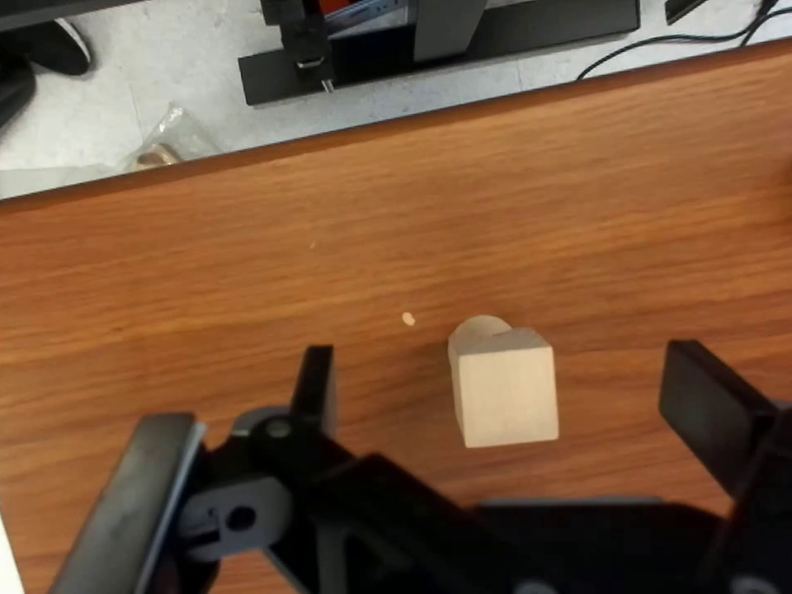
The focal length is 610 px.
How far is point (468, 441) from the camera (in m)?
0.214
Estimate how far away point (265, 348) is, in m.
0.259
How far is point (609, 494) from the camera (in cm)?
26.9
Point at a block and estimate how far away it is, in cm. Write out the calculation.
Position in the image: (509, 399)
Edges: (452, 384), (555, 374)
Size in pixels = sqrt((555 - 452)**2 + (384 - 374)**2) = 103 px
Physical size ~ 3.6 cm
Distance from the camera = focal length * physical size / size in pixels = 610 * 3.6 / 103 = 21.3 cm
